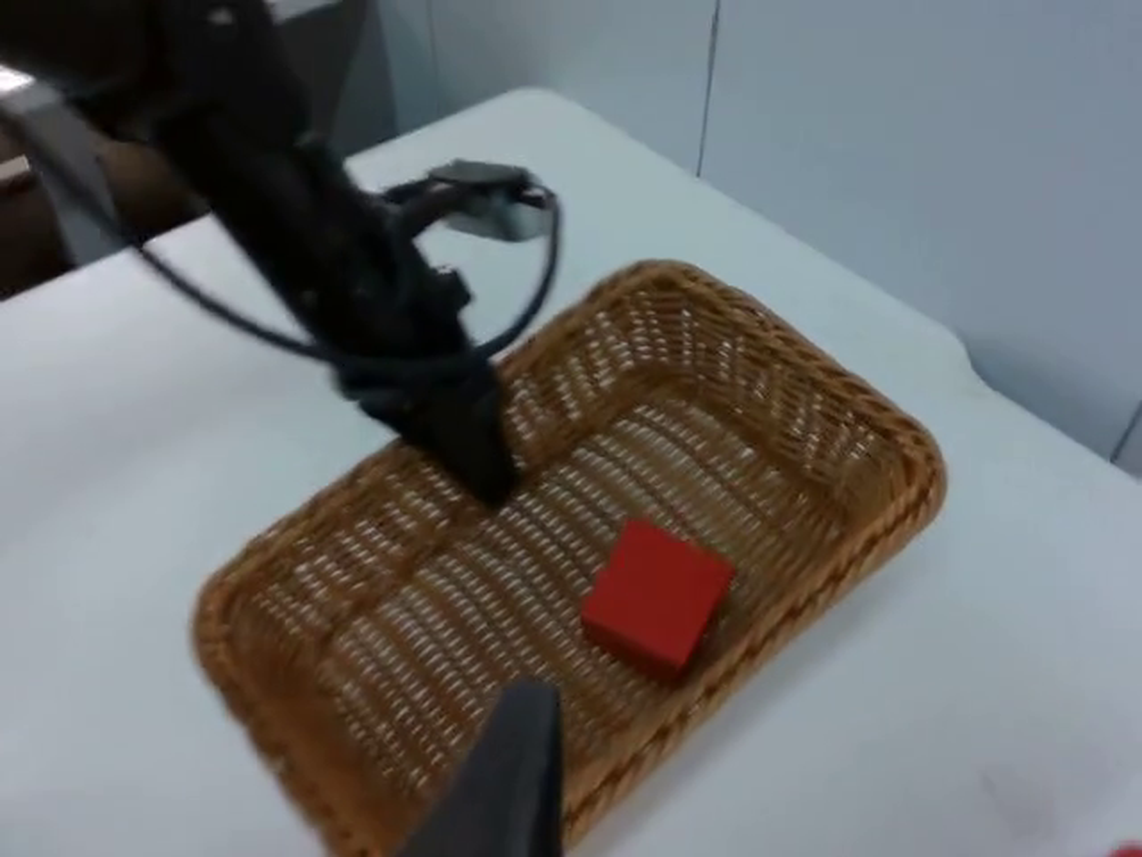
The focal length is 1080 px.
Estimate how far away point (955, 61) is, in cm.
70.8
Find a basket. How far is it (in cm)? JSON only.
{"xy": [786, 366], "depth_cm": 61.1}
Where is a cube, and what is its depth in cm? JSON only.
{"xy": [655, 595], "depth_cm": 56.0}
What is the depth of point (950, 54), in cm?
70.9
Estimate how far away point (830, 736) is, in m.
0.580
